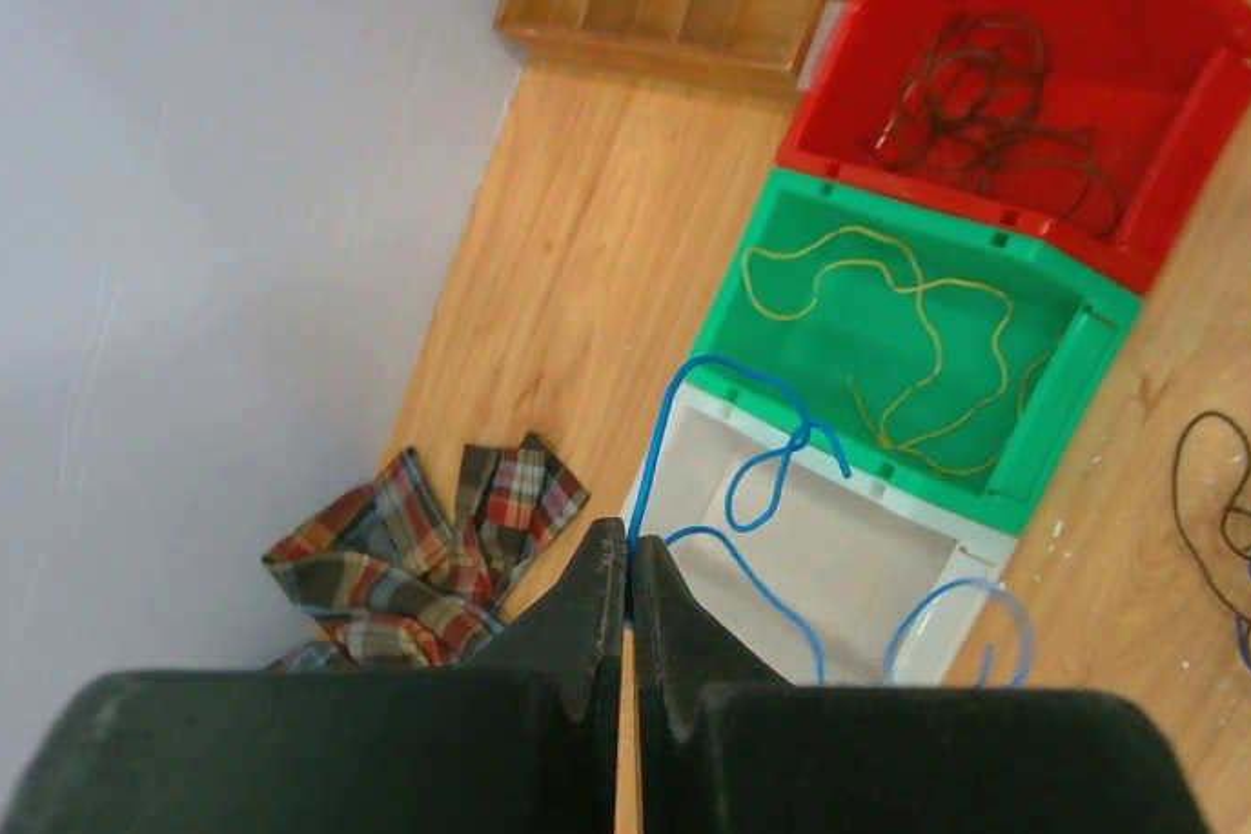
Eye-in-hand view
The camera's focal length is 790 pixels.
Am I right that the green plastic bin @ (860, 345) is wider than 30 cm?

no

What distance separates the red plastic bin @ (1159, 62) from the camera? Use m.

around 0.361 m

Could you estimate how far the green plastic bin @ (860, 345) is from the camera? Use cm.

around 44.9 cm

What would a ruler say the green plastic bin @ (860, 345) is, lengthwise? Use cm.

around 17.9 cm

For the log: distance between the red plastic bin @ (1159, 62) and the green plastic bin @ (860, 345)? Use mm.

around 188 mm

